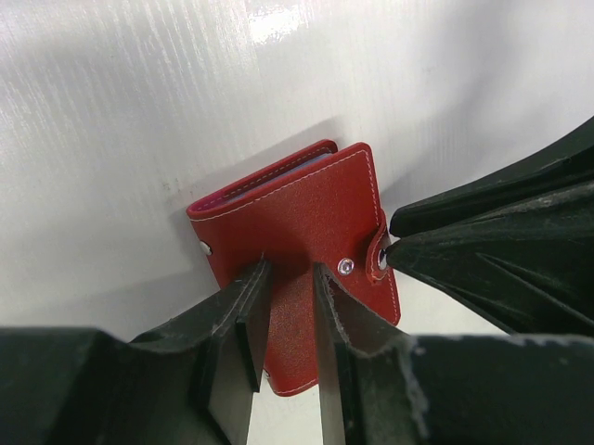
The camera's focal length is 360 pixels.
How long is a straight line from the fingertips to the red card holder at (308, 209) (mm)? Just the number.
27
